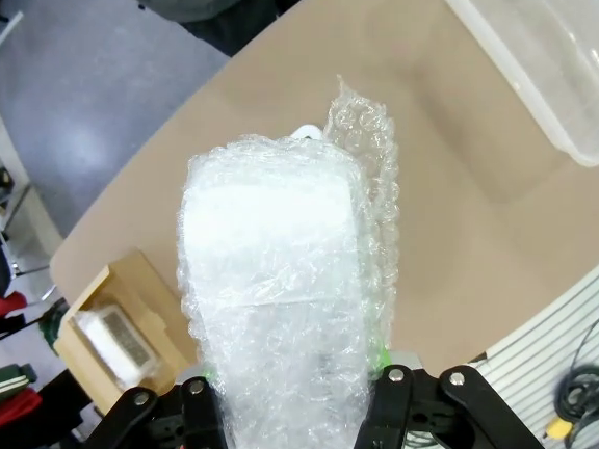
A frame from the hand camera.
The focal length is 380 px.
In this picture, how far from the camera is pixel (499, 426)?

approximately 7.6 centimeters

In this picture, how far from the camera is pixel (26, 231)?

approximately 186.4 centimeters

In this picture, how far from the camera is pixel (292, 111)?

approximately 52.7 centimeters

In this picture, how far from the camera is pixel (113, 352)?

approximately 59.0 centimeters

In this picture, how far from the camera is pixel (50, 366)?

approximately 199.6 centimeters

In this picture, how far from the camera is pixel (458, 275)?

approximately 51.8 centimeters

